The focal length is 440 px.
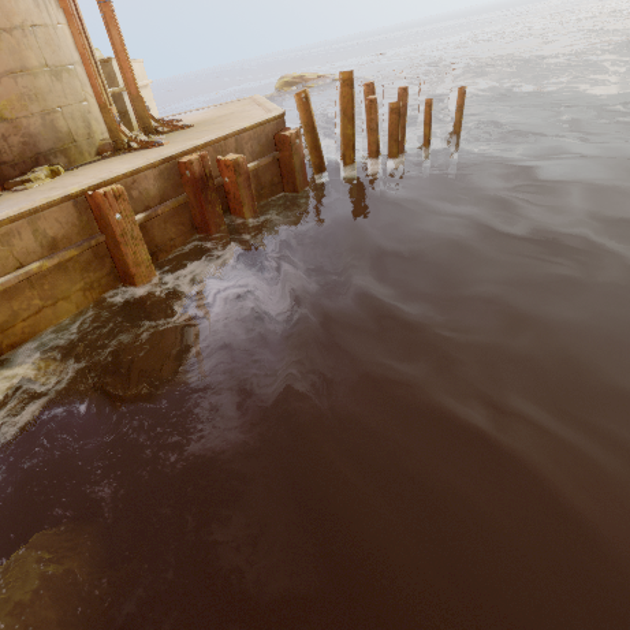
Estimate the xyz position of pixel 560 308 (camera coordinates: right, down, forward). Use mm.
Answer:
(3213, -71, 6115)

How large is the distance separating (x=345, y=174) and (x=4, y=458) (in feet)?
27.5

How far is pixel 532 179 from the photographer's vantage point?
10.6 metres

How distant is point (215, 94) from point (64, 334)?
65.2 m

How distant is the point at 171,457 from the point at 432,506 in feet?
9.06

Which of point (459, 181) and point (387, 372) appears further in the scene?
point (459, 181)

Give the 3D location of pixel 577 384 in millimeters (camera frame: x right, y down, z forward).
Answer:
(2749, 752, 4870)

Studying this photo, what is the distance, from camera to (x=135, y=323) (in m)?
7.09

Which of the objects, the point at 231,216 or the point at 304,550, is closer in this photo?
the point at 304,550

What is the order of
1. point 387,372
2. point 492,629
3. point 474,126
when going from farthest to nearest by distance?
point 474,126 > point 387,372 > point 492,629

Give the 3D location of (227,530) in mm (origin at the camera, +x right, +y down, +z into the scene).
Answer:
(-806, 1973, 3829)

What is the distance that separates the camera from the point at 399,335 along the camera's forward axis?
6088mm

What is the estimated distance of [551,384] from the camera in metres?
4.92

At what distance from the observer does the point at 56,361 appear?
5.77m

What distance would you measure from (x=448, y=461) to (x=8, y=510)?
4.60 m

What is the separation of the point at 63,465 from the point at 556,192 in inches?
403

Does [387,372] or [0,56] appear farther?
[0,56]

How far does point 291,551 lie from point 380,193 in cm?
926

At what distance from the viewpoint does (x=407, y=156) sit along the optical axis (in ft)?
46.9

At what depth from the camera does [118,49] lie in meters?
9.07

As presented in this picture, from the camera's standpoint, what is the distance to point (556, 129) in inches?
552

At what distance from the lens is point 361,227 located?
32.0 feet

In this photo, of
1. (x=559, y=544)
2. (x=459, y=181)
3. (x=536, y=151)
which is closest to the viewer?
(x=559, y=544)
